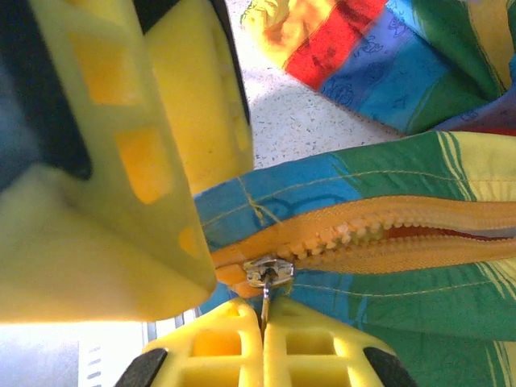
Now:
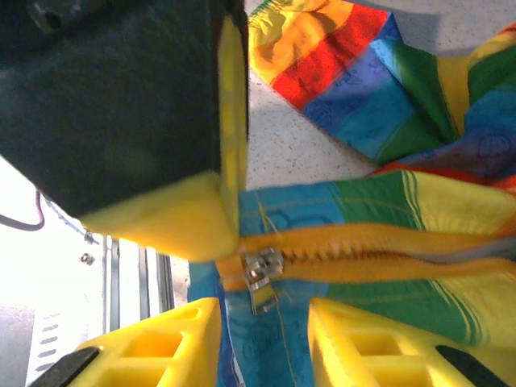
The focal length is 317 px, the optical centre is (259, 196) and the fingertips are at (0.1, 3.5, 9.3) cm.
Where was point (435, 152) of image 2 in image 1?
[477, 113]
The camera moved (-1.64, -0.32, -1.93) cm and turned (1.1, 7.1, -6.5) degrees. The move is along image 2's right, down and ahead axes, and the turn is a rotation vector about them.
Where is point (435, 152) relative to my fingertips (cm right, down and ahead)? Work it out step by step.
In image 1: (477, 113)
Lens distortion: small
With the camera's turn undone = (477, 113) rotated by (-1.1, -7.1, 6.5) degrees = (430, 146)
Parallax in y = 146 - 152 = -6 px, too small to triangulate
Depth by eye ~ 28.5 cm
Right of the camera ~ 16.1 cm
Down from the camera ~ -4.0 cm
Offset = (right, down, depth) - fingertips = (16.1, -4.0, 28.5) - (0.1, 3.5, 9.3) = (16.0, -7.5, 19.2) cm
Would closing now pinch that exact spot? no
